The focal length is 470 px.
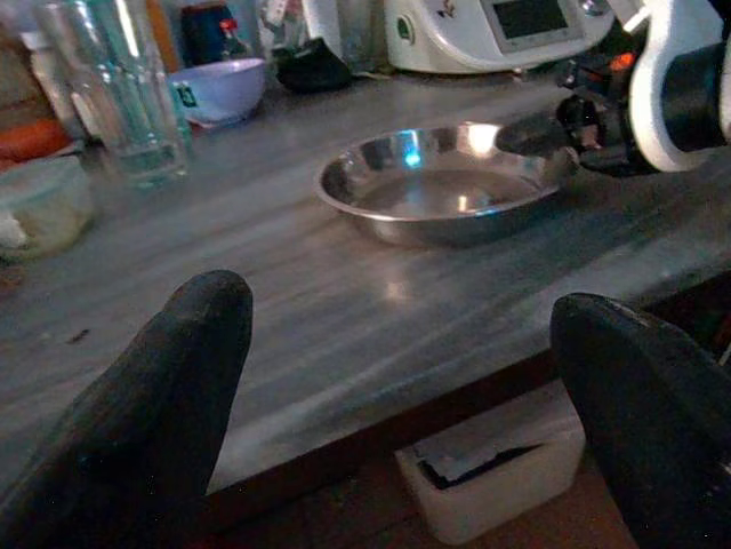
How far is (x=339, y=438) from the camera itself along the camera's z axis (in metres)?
0.168

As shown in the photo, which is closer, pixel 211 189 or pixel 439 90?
pixel 211 189

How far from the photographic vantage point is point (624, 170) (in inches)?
9.80

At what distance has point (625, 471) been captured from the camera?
75mm

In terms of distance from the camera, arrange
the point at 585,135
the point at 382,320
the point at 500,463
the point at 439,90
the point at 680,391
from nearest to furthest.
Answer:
the point at 680,391, the point at 382,320, the point at 585,135, the point at 439,90, the point at 500,463

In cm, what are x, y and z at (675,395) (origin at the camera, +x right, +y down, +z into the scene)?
(4.3, 1.7, 6.4)

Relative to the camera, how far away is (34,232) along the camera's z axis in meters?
0.305

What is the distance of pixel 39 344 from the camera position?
22.2cm

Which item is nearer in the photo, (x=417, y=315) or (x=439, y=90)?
(x=417, y=315)

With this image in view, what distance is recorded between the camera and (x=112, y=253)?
0.294m

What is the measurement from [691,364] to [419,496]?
0.726 meters

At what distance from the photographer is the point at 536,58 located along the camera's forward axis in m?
0.549

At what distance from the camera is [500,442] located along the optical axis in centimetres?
65.4

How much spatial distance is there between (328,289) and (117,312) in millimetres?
111

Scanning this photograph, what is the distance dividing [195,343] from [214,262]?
0.203 m

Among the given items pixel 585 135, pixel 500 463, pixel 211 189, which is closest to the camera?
pixel 585 135

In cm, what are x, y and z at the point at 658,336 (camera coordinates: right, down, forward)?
(4.6, 1.0, 7.4)

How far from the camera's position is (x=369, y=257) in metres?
0.244

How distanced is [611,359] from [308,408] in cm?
11.2

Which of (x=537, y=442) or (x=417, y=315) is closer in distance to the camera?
(x=417, y=315)

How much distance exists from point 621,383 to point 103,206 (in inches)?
15.48

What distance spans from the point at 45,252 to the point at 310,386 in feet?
0.794

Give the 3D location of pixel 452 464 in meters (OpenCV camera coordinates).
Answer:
(0.114, 0.261, 0.631)
